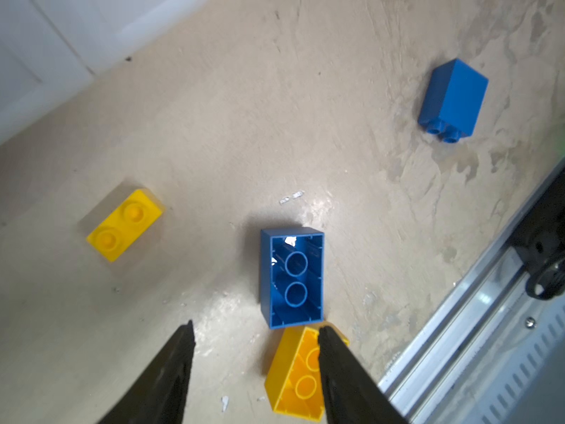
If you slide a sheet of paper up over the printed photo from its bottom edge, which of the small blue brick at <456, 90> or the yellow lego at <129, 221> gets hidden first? The yellow lego.
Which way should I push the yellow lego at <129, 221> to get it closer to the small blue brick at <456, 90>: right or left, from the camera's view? Right.
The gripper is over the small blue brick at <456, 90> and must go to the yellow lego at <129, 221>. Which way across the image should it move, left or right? Left.
